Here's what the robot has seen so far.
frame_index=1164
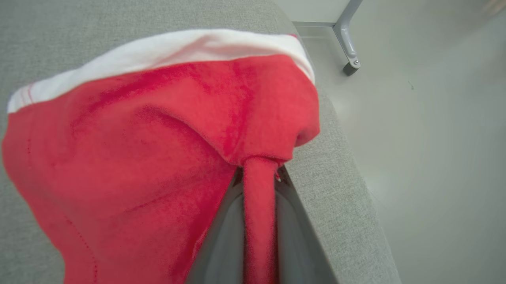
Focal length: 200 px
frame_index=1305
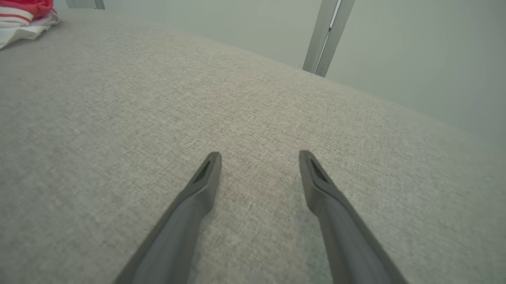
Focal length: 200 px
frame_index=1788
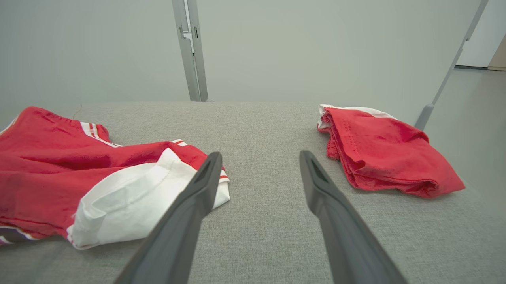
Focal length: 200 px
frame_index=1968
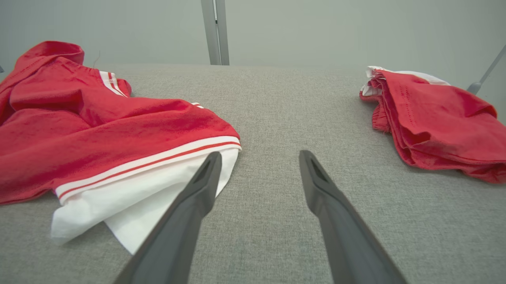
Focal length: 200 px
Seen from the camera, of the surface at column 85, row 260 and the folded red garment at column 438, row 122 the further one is the folded red garment at column 438, row 122.
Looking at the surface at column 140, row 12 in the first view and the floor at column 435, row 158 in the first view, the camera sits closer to the surface at column 140, row 12 in the first view.
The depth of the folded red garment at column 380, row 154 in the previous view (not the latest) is 24.4 centimetres.
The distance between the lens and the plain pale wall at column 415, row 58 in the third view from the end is 44.2 centimetres.
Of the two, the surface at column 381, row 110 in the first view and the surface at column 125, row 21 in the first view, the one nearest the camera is the surface at column 125, row 21 in the first view.
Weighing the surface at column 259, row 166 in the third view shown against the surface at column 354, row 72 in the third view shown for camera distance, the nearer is the surface at column 259, row 166 in the third view shown.
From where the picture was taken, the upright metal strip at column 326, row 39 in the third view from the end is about 51.7 centimetres away.
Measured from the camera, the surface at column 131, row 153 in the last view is 17.4 centimetres away.
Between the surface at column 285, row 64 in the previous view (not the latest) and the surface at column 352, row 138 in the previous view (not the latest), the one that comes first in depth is the surface at column 352, row 138 in the previous view (not the latest).
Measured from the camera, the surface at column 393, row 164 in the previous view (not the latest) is 22.1 centimetres away.
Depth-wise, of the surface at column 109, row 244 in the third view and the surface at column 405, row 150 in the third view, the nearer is the surface at column 109, row 244 in the third view.
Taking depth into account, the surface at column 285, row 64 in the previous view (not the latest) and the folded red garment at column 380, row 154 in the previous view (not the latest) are 57.2 centimetres apart.
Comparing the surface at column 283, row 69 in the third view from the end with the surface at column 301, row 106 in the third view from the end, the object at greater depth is the surface at column 283, row 69 in the third view from the end.
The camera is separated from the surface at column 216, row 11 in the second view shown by 61.9 centimetres.
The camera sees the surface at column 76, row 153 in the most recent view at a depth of 16.3 centimetres.
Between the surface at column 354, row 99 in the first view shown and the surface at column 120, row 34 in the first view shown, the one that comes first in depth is the surface at column 120, row 34 in the first view shown.
